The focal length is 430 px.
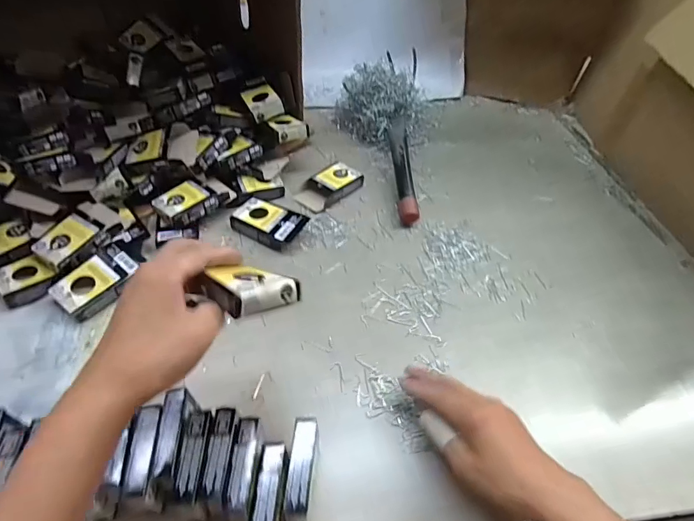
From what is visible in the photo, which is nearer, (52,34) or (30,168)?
(30,168)

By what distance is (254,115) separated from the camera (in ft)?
2.05

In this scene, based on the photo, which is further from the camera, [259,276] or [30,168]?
[30,168]

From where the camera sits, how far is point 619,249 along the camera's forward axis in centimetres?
61.4

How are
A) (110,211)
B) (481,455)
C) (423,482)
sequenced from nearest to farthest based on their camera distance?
(481,455) < (423,482) < (110,211)

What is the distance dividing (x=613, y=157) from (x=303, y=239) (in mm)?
545

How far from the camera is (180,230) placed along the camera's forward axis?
1.821 feet

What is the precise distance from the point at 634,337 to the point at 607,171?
13.45 inches

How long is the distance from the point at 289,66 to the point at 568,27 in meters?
0.53

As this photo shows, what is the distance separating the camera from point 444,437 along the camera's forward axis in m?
0.36

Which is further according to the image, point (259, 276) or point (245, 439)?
point (245, 439)

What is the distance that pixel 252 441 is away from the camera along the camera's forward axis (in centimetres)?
34.5

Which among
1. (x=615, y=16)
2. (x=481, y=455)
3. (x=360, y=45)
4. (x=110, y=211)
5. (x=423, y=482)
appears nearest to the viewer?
(x=481, y=455)

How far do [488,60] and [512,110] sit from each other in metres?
0.11

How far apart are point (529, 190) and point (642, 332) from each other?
0.27 m

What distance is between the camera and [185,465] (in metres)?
0.33

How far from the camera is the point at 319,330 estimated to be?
0.48 metres

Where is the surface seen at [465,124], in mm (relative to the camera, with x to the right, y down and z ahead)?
(223, -255, 818)

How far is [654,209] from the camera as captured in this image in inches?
25.76

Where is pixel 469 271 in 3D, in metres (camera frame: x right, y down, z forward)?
(0.156, 0.014, 0.557)

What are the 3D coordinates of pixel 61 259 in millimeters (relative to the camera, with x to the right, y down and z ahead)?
(-335, -1, 490)

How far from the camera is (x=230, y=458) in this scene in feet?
1.10

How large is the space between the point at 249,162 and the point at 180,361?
41.6cm
